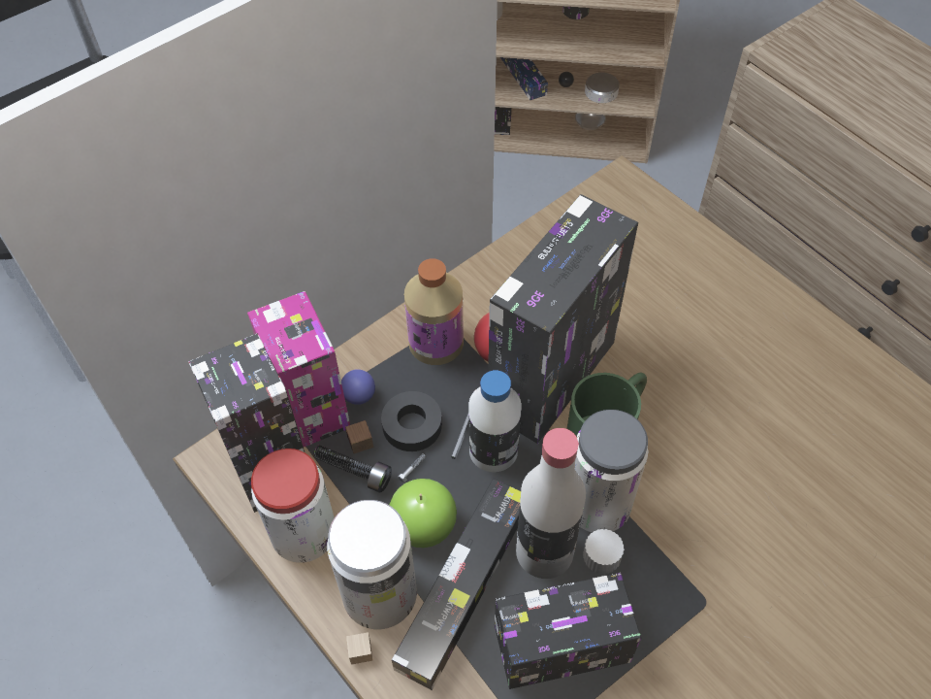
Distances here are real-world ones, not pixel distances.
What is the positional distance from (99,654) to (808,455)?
1420 millimetres

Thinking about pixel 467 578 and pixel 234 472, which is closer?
pixel 467 578

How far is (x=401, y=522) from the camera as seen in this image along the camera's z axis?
88.4 cm

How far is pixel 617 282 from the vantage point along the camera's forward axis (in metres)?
1.04

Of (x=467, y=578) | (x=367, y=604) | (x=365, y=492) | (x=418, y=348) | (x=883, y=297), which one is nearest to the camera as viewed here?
(x=367, y=604)

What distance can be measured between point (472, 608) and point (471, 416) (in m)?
0.19

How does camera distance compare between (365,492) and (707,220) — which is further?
(707,220)

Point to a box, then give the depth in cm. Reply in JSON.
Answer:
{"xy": [565, 630], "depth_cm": 90.3}

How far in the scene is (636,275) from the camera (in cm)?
123.6

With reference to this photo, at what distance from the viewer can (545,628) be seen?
90.5cm

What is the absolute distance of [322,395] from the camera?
1.04 metres

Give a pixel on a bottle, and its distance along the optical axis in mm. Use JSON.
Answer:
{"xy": [551, 508], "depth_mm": 887}

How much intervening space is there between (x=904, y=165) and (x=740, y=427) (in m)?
0.75

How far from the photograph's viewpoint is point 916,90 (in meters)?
1.69

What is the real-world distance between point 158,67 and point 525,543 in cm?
64.9

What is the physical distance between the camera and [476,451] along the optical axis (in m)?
1.06

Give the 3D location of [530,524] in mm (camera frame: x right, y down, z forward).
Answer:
(61, 163, 921)

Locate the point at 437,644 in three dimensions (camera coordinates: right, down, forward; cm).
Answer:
(-2.6, 28.0, 94.0)

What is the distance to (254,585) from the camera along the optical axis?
1962 millimetres
